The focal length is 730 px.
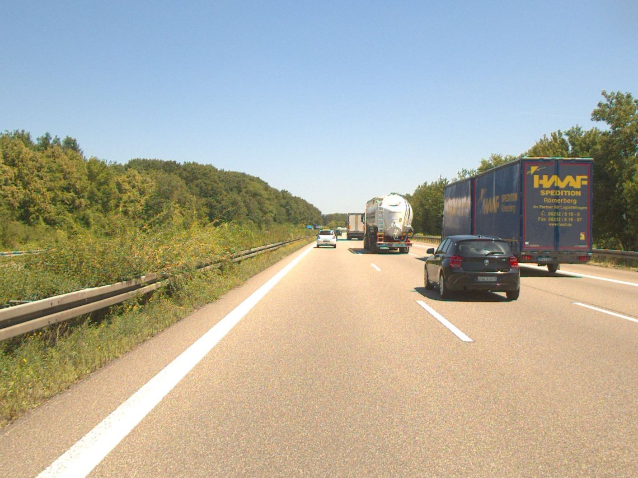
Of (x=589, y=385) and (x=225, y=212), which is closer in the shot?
(x=589, y=385)

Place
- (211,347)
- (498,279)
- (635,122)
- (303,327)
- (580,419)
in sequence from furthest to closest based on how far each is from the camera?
1. (635,122)
2. (498,279)
3. (303,327)
4. (211,347)
5. (580,419)

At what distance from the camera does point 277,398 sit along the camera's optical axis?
263 inches

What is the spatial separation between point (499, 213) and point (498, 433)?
23.9m

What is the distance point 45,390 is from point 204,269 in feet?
36.8

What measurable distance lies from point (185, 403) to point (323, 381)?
5.10 feet

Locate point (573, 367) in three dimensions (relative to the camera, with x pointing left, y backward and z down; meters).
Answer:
(-2.90, -8.25, 1.40)

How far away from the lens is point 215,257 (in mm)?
18561

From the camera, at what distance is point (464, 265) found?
15.0 meters

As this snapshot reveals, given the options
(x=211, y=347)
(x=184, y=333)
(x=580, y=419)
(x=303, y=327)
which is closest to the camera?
(x=580, y=419)

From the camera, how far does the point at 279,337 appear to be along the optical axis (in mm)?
10468

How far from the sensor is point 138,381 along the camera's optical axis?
295 inches

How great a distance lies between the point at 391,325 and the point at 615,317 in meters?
4.34

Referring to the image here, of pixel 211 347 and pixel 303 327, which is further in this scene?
pixel 303 327

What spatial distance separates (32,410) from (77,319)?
12.3 ft

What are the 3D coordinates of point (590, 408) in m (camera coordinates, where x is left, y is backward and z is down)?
(-2.34, -6.24, 1.40)

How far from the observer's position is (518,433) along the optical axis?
554 centimetres

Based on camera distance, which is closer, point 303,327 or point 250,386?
point 250,386

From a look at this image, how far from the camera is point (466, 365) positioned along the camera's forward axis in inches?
327

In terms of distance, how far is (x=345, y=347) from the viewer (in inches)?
378

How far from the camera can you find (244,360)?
8.71 metres

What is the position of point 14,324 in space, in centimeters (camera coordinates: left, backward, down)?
(308, -752, 82)

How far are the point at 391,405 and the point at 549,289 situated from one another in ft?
46.4
